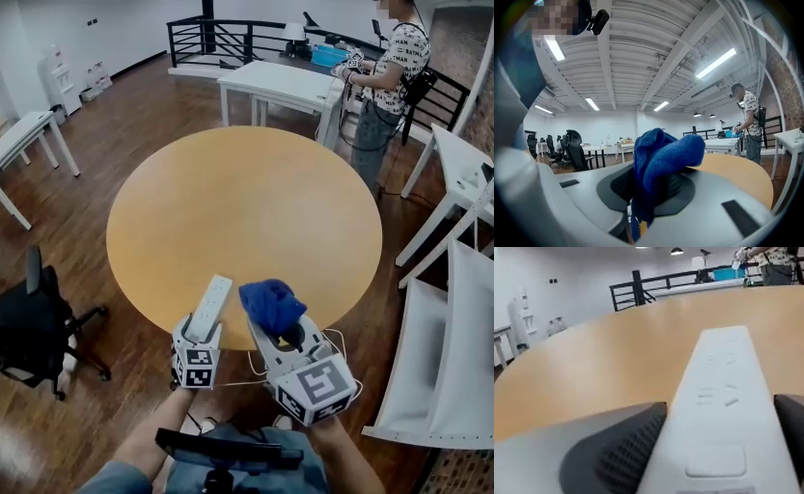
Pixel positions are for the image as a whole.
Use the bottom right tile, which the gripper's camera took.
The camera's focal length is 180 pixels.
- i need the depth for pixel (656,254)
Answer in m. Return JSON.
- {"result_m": 4.79}
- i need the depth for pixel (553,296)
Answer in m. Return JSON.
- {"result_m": 3.83}
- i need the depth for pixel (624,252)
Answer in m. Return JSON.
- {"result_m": 4.96}
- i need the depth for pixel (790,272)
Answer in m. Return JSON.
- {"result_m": 0.96}
